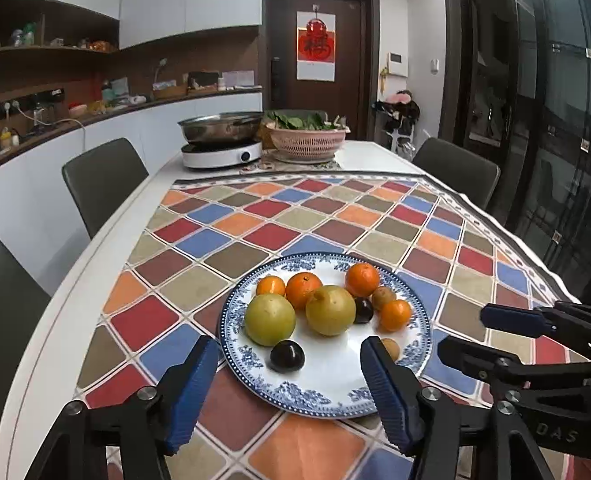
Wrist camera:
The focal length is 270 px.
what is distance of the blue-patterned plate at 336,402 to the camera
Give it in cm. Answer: 18.4 centimeters
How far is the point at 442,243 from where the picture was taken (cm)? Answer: 41.8 centimeters
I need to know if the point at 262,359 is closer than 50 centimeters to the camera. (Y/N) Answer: Y
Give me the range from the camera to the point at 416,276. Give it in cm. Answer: 34.0 centimeters
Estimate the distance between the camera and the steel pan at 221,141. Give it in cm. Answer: 70.3 centimeters
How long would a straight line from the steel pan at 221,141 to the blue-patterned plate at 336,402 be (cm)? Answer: 69.8 centimeters
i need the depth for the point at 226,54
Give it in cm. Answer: 167.9 centimeters
